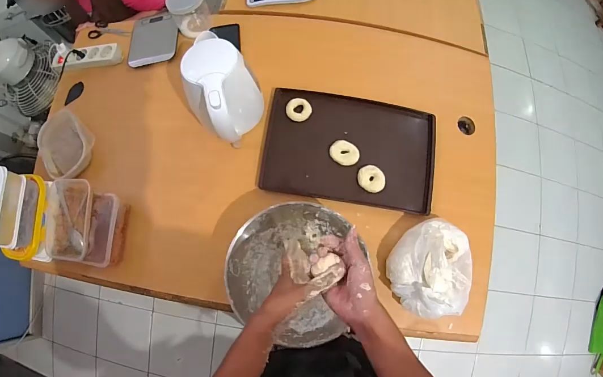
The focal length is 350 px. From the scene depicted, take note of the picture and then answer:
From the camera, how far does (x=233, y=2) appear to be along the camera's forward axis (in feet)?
2.73

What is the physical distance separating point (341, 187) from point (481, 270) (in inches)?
14.30

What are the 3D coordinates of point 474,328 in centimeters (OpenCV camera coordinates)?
(40.0, 30.0, 67.7)

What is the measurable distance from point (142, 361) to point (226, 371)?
122.3cm

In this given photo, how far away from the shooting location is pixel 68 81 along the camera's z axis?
79.1 cm

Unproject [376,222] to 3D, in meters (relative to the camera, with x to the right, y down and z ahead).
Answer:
(0.161, 0.071, 0.735)

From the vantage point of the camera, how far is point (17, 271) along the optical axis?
1249 millimetres

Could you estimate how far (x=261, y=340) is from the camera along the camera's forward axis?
16.97 inches

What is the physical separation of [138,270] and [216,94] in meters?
0.46

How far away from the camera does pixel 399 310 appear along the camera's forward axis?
67.0 cm

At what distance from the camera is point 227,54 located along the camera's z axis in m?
0.58

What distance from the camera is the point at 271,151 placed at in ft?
2.51

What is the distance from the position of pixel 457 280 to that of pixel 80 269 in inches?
35.22

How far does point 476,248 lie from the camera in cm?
70.1

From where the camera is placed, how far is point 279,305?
459 millimetres

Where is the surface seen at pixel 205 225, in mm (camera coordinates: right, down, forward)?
(-209, 79, 742)

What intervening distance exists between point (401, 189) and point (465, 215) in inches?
6.27

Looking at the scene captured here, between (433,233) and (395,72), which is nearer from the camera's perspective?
(433,233)

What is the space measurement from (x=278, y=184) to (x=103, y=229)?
15.28 inches
